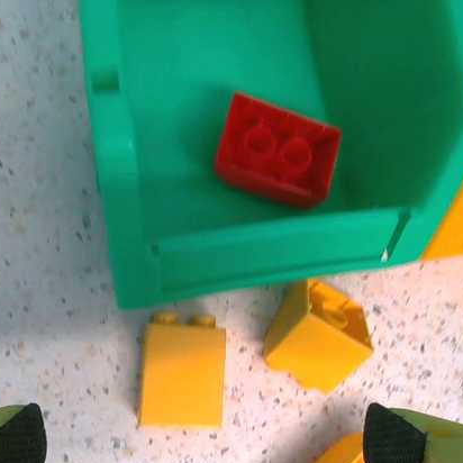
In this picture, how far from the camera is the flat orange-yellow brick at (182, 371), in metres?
Depth: 0.166 metres.
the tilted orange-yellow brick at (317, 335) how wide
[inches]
The tilted orange-yellow brick at (317, 335): about 1.5 inches.
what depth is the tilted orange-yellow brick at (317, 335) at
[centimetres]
It's roughly 16.6 centimetres from the lens.
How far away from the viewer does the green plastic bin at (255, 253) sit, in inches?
Estimated at 6.0 inches.
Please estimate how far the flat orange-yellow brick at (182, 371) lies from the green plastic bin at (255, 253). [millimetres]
Estimated: 53 millimetres.
